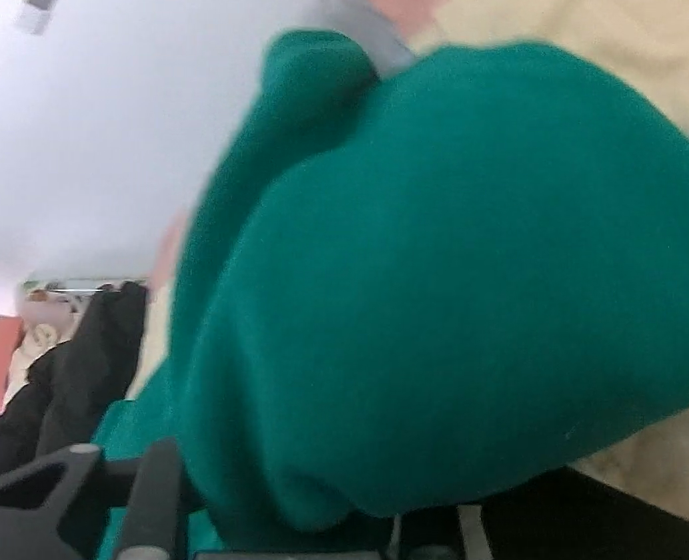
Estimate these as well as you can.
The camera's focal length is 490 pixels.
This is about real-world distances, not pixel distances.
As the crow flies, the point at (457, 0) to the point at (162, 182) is 1.52 meters.
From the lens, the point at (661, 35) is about 0.15 meters away.
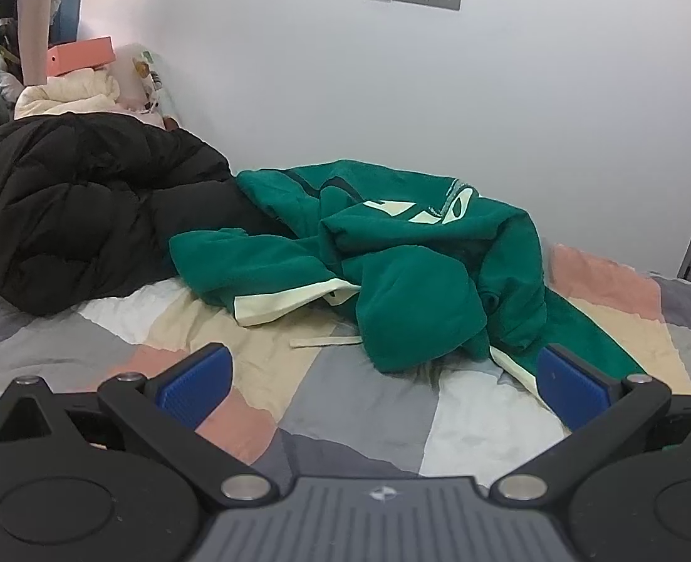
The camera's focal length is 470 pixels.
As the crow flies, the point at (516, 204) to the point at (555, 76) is 0.48 meters.
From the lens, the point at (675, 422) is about 0.08 meters away.
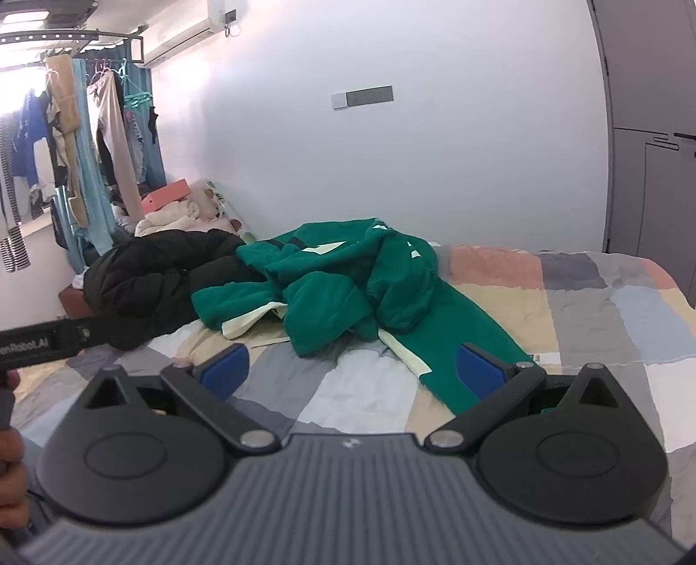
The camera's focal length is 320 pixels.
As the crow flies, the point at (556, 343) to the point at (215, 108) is 2.25 meters.
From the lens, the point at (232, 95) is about 1.80 meters away.
